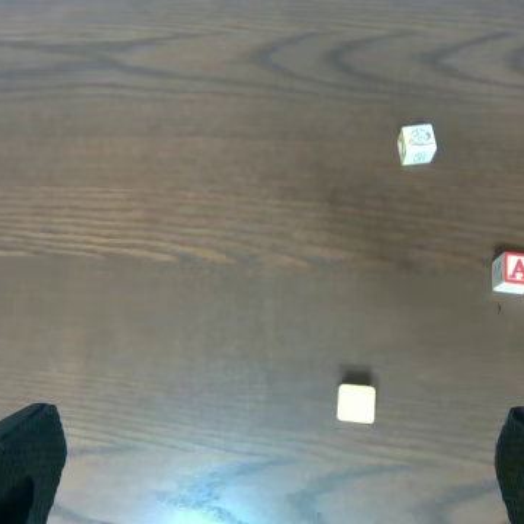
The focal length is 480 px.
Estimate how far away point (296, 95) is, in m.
0.532
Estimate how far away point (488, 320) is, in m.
0.444
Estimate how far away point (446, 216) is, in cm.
47.8
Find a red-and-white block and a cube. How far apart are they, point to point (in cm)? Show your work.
Red-and-white block: pixel (515, 264), depth ≈ 42.5 cm
Cube: pixel (415, 137), depth ≈ 47.0 cm
Gap across the image ≈ 14.8 cm
Depth gap = 47.0 − 42.5 = 4.5 cm
Distance = √(gap across the image² + depth gap²) = √(14.8² + 4.5²) = 15.5 cm
